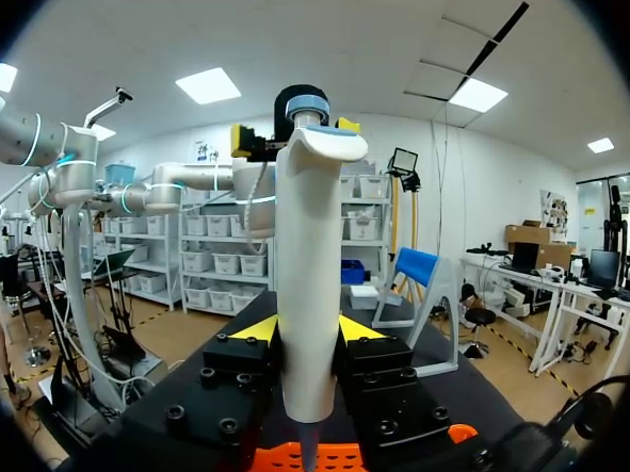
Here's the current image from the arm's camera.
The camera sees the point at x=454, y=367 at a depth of 37 cm.
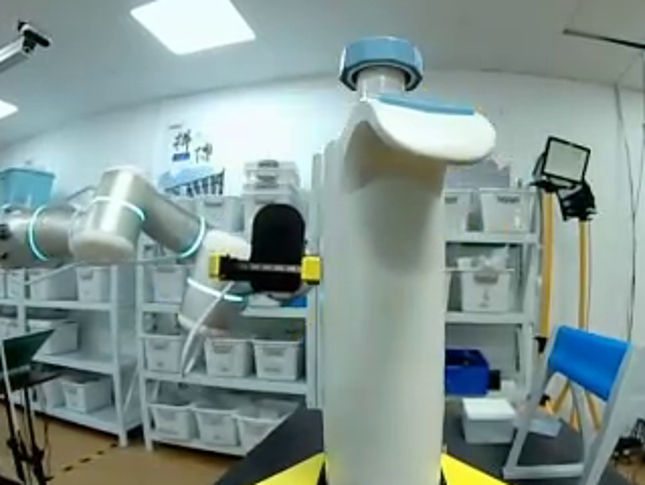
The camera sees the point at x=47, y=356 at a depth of 276 cm.
